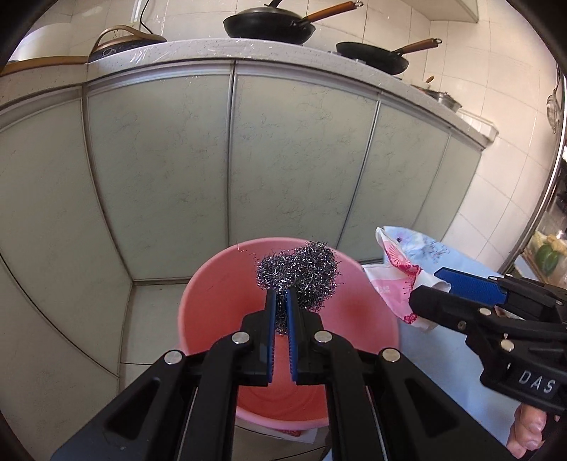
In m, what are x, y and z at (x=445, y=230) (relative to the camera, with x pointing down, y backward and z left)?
(-0.060, -0.988, -0.922)

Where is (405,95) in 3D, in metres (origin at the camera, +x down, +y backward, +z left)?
(-0.424, -0.454, -0.359)

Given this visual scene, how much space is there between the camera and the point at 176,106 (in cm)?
37.5

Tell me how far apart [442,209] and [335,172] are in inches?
26.72

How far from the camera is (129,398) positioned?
4.1 centimetres

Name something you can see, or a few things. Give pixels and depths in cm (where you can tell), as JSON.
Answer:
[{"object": "crushed paper cup", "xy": [396, 279]}, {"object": "metal rack post", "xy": [553, 177]}, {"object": "pink bucket", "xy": [212, 301], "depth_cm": 24.0}]

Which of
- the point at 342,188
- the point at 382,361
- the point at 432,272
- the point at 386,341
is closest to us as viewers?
the point at 382,361

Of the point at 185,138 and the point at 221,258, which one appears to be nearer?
the point at 221,258

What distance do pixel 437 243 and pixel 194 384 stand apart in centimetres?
41.3

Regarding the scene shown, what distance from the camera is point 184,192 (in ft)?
1.695

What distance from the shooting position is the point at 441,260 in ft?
0.996

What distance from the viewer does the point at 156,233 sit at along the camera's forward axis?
565mm

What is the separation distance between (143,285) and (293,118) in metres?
0.743

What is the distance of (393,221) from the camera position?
2.646ft

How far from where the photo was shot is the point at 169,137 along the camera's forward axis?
0.417 m

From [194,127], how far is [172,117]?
59 mm

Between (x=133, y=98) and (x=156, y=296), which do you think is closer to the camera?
(x=133, y=98)

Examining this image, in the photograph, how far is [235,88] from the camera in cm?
38.8
